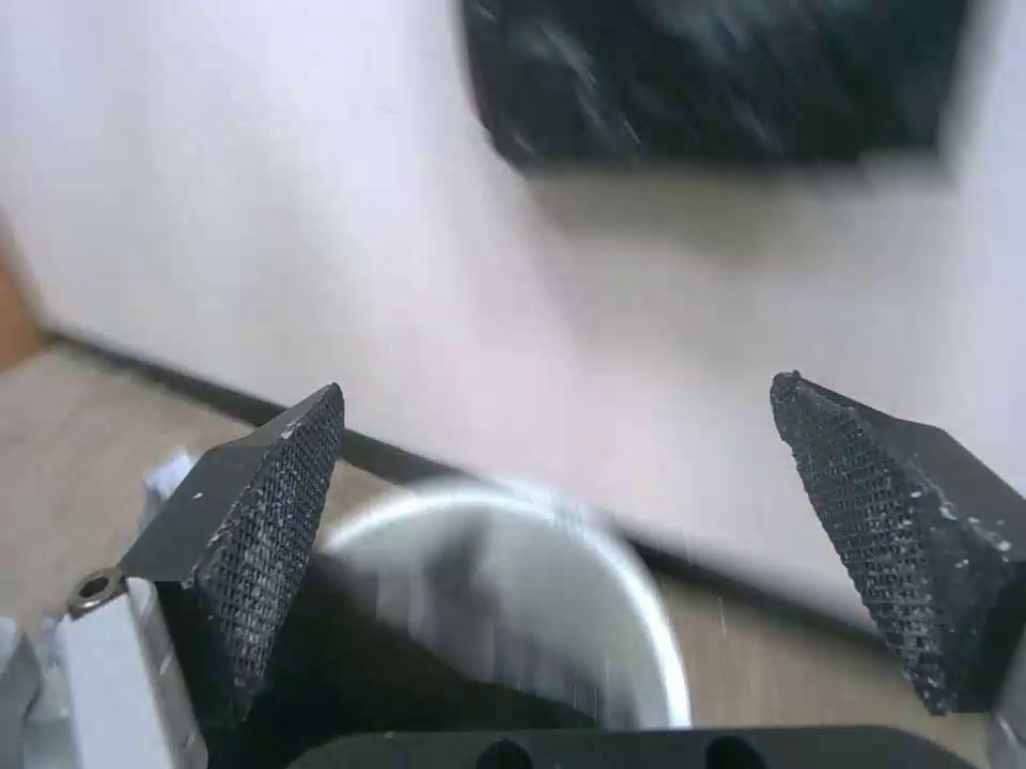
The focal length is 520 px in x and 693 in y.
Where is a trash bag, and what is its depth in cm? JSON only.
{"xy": [583, 81], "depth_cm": 40.3}
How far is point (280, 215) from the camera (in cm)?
72.9
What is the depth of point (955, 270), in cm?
40.2
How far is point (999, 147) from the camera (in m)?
0.363
